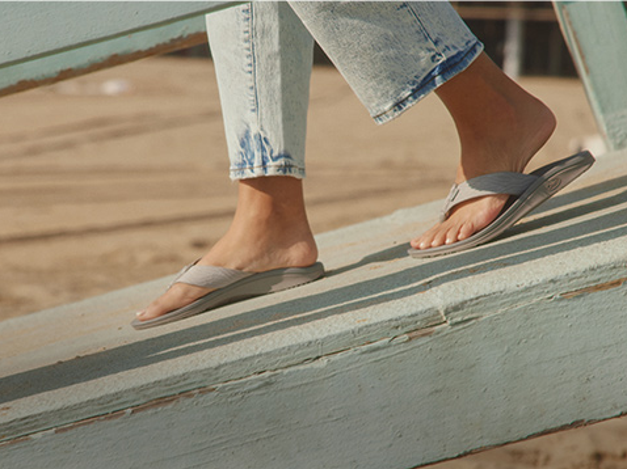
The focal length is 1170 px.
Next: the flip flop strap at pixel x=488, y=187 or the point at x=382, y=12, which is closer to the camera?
the point at x=382, y=12
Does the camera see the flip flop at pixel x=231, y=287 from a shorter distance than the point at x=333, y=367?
no
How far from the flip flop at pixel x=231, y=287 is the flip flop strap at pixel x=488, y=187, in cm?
34.8 cm
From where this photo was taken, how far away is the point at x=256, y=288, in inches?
59.6 in
